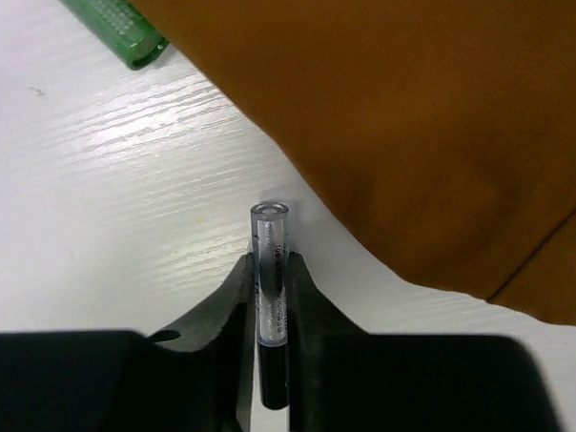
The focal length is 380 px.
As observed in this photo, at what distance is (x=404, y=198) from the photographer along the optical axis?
12.0 centimetres

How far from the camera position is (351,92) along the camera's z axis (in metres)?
0.11

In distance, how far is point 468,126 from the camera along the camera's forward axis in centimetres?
10.9

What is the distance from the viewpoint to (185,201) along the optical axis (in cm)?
14.8

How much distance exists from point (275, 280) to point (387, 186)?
0.05 meters

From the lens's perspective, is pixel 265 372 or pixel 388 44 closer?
pixel 388 44

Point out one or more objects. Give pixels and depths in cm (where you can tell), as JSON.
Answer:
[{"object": "thin clear tube", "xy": [269, 233]}, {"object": "orange-brown cloth", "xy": [409, 108], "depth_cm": 11.1}]

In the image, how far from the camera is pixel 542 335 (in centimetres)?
15.8

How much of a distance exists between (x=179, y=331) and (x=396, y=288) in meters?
0.10

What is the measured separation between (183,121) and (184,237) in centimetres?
4.7

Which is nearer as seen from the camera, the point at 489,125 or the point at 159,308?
the point at 489,125

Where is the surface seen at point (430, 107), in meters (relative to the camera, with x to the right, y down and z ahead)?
(0.042, -0.032, 0.110)

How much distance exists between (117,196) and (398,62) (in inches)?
4.56

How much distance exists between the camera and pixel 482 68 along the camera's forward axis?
103 mm

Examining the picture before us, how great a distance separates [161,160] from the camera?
143mm

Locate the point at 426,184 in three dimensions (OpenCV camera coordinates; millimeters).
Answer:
(44, -10, 118)

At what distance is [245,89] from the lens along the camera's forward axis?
114 millimetres
